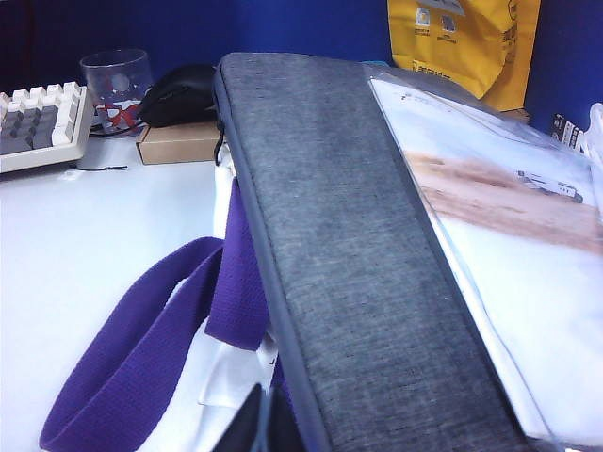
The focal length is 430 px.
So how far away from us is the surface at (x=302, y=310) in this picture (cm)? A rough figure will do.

18 centimeters

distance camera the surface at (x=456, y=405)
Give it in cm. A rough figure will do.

15 centimeters

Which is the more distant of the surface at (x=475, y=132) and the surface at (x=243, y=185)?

The surface at (x=475, y=132)

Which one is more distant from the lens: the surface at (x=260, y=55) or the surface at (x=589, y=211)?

The surface at (x=260, y=55)

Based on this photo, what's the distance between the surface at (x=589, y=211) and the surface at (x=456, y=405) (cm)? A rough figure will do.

18 centimeters

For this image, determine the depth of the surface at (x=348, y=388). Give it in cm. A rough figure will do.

15 centimeters

